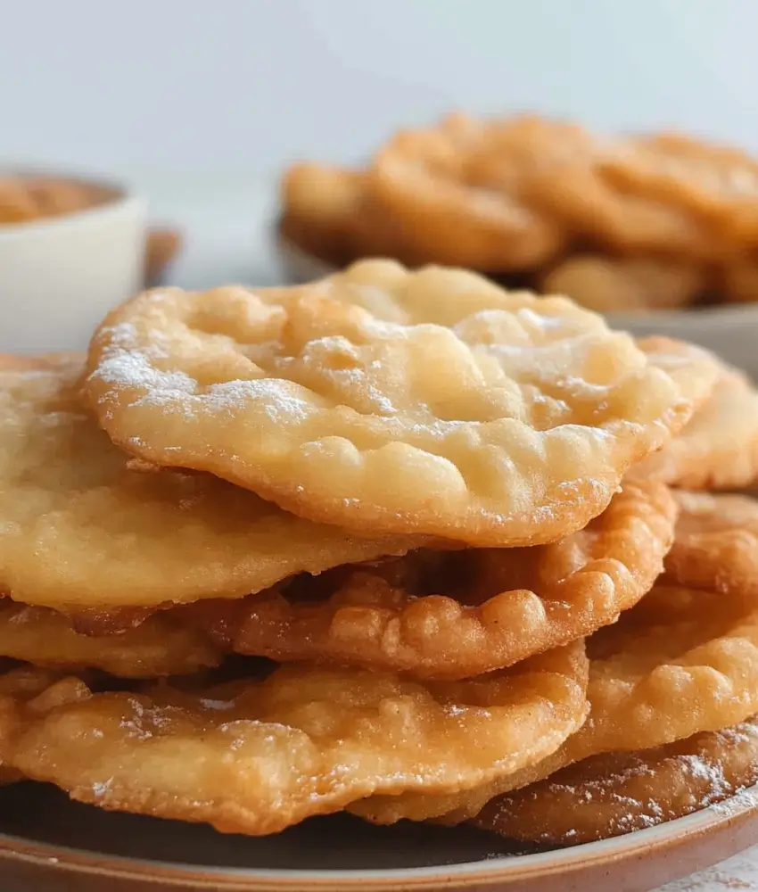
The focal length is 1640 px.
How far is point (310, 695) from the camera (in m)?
0.30
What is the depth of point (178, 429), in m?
0.29
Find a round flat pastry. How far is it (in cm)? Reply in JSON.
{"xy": [396, 399], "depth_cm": 31.4}
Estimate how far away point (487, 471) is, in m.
0.30
